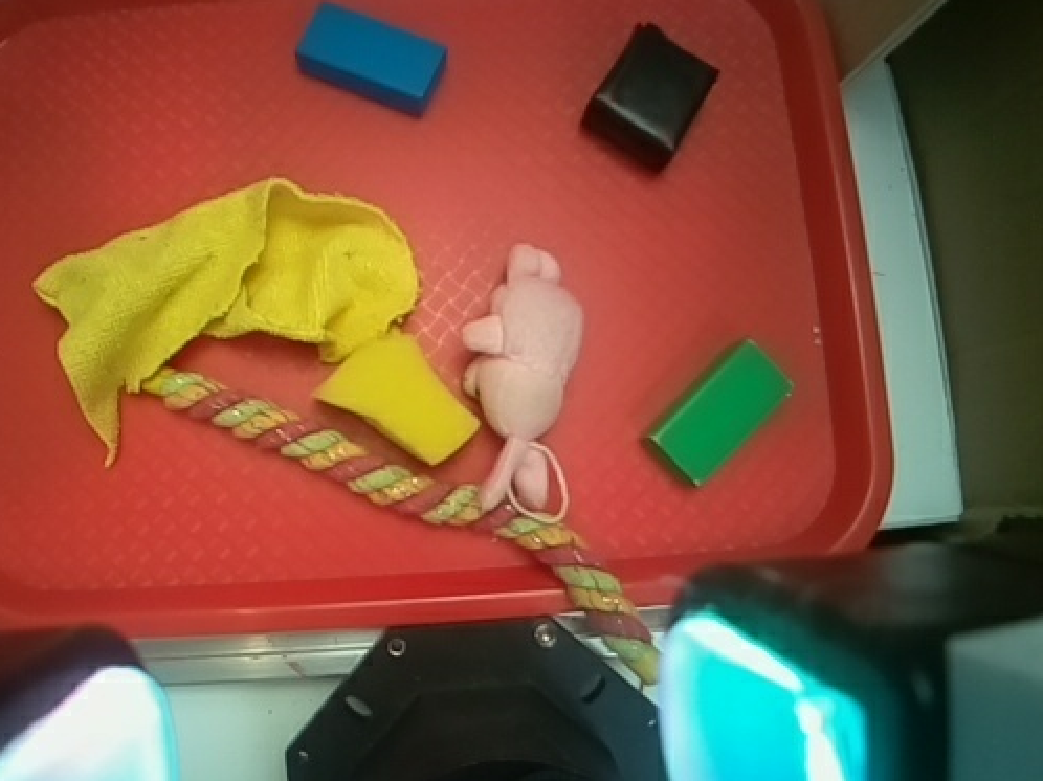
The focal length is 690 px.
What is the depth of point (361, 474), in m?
0.279
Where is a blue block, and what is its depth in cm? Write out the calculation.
Location: (371, 55)
Edge pixels: (305, 32), (435, 83)
Apparent size = sqrt((435 - 305)^2 + (83 - 32)^2) = 140 px
Actual size: about 6.1 cm
Depth = focal length * actual size / apparent size = 690 * 6.1 / 140 = 30.1 cm
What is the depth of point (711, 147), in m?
0.304
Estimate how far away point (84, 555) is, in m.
0.286
